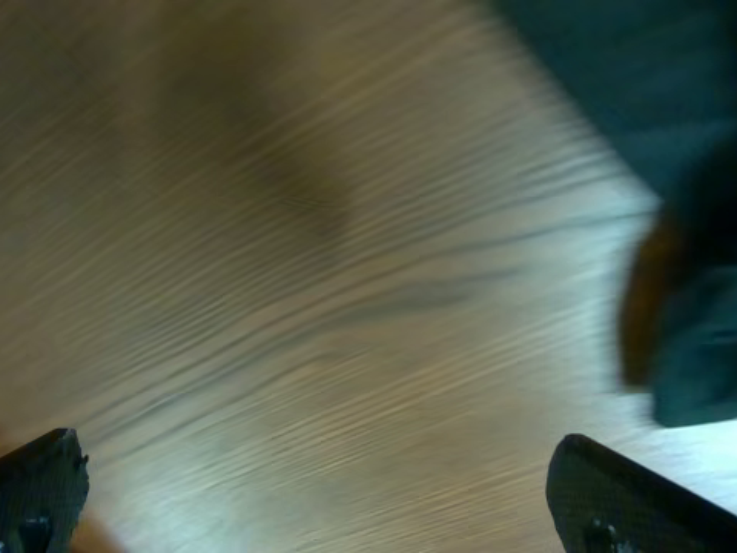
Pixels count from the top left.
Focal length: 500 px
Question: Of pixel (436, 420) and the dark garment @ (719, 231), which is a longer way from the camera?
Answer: pixel (436, 420)

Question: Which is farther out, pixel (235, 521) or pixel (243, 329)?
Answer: pixel (235, 521)

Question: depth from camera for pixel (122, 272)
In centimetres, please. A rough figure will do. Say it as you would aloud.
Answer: fifteen centimetres

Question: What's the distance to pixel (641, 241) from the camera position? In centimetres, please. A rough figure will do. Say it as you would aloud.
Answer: fifteen centimetres

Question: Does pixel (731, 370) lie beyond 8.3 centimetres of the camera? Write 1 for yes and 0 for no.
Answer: 1

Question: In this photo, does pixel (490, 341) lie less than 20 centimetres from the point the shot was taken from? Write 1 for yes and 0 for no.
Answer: 1

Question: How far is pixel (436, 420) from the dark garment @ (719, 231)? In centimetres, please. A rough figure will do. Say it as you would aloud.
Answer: ten centimetres

